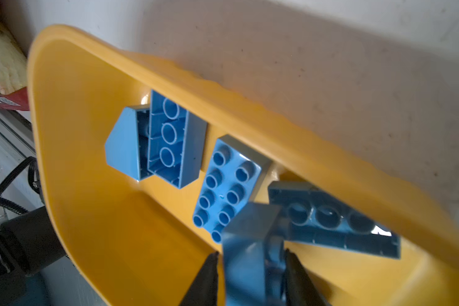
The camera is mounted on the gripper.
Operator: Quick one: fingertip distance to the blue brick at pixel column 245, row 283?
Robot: Approx. 0.011 m
